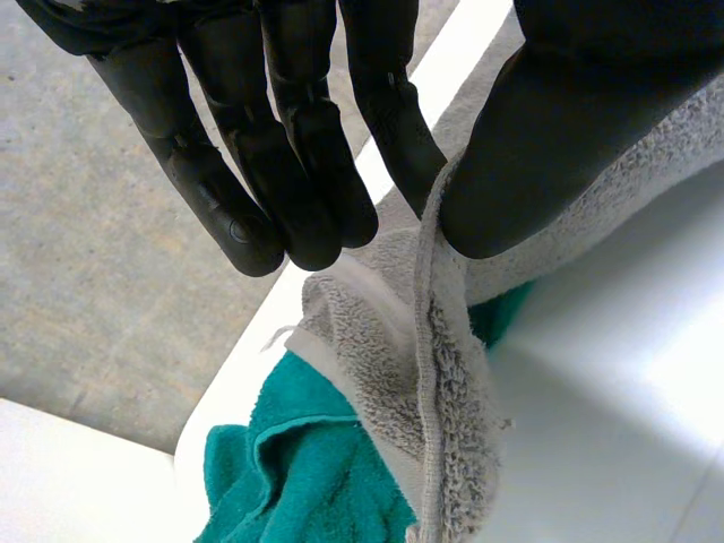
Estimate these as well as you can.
**Question:** What's the depth of the surface at (173, 407) in this frame?
A: 61.7 cm
B: 311.2 cm
C: 105.9 cm
D: 181.5 cm
**Answer:** A

**Question:** How far is the surface at (644, 378) from me, looking through this camera?
A: 9.2 cm
B: 19.8 cm
C: 42.5 cm
D: 4.3 cm
**Answer:** B

**Question:** Which is closer to the camera if you compare the surface at (341, 425) and the surface at (208, 424)?
A: the surface at (208, 424)
B: the surface at (341, 425)
**Answer:** B

**Question:** From where this photo was taken, how far away is the surface at (226, 436)?
A: 52.0 cm
B: 35.3 cm
C: 76.5 cm
**Answer:** B

**Question:** Based on this photo, what's the distance between the surface at (111, 179) and the surface at (644, 378)?
A: 119.5 cm
B: 56.7 cm
**Answer:** B

**Question:** Guess how far the surface at (111, 179) is from the lens.
A: 53.1 cm
B: 112.7 cm
**Answer:** A

